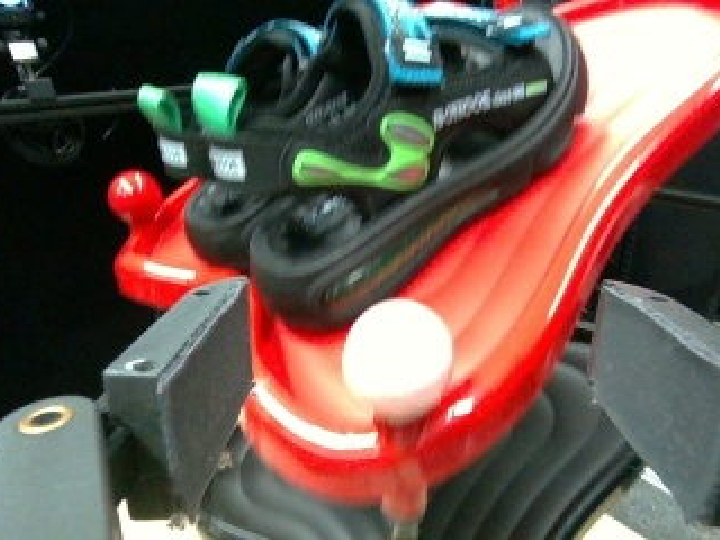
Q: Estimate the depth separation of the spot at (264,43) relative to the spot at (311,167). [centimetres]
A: 6.2
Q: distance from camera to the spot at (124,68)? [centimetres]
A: 107.0
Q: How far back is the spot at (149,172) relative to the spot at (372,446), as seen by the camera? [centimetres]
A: 102.0
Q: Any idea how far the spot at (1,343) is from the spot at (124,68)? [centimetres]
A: 66.6
